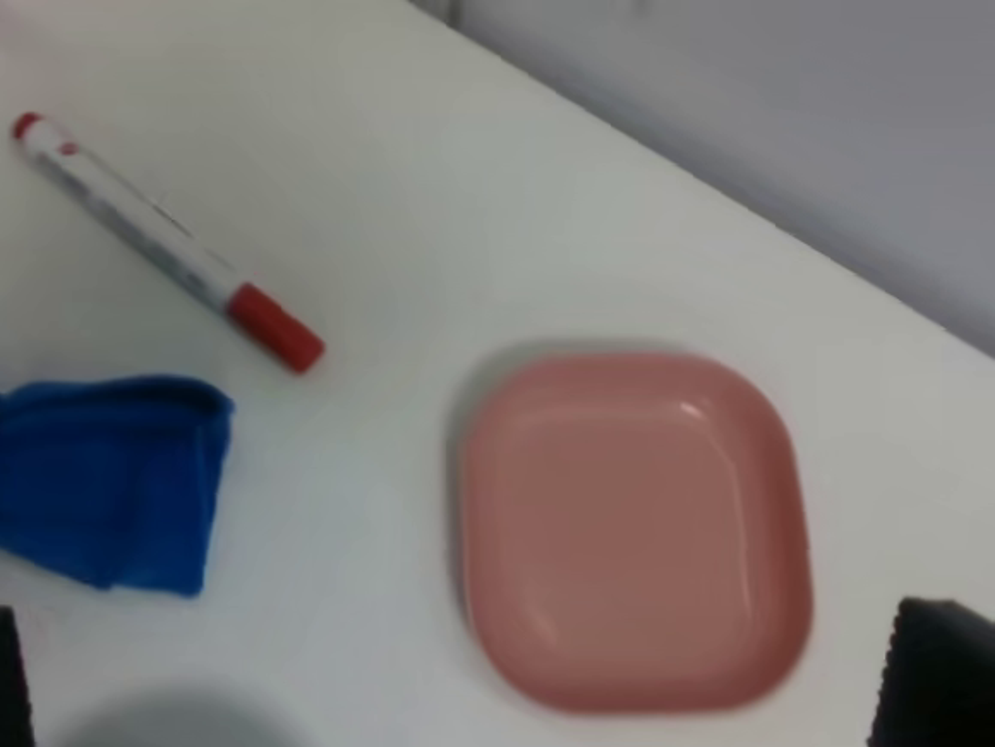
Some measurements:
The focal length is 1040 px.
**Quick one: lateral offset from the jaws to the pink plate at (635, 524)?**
My estimate is 3.0 in to the right.

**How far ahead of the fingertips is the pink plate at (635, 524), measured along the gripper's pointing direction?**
Estimated 9.8 in.

